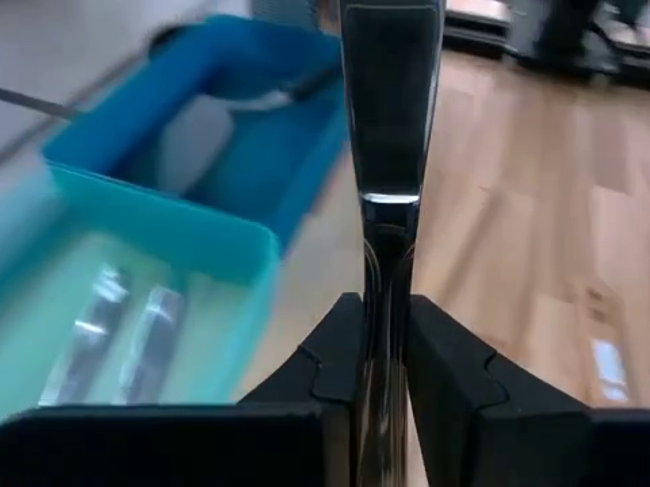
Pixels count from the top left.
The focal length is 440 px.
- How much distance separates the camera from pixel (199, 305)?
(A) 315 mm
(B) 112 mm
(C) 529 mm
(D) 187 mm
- (A)
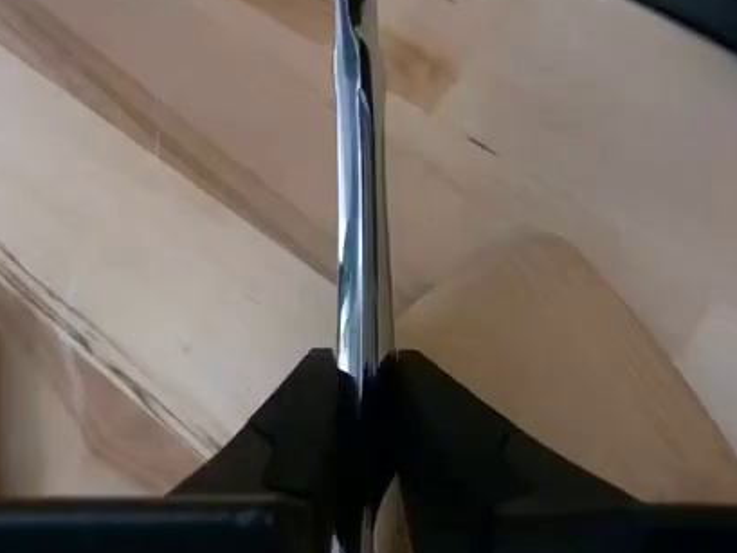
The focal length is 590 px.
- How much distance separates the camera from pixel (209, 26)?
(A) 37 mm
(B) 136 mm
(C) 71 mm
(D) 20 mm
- (B)
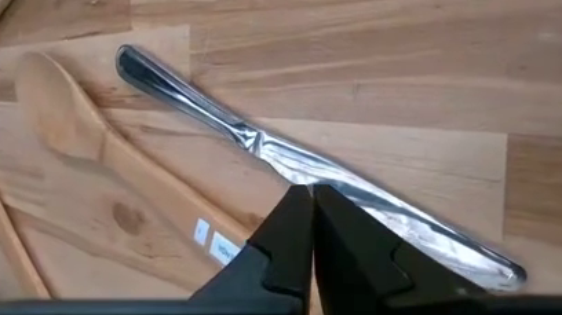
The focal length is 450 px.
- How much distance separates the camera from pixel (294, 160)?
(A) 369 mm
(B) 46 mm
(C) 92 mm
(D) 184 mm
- (D)
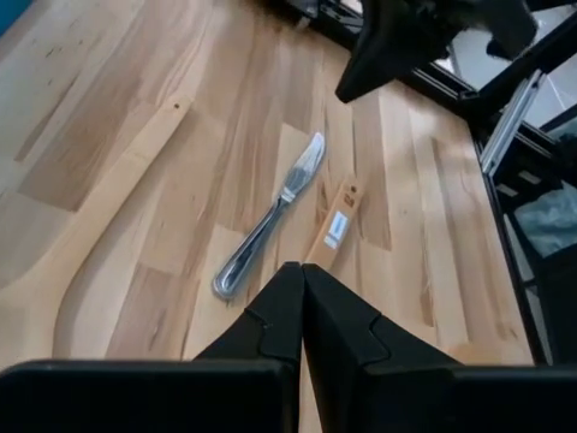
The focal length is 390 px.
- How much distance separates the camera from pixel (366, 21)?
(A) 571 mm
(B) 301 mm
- (B)
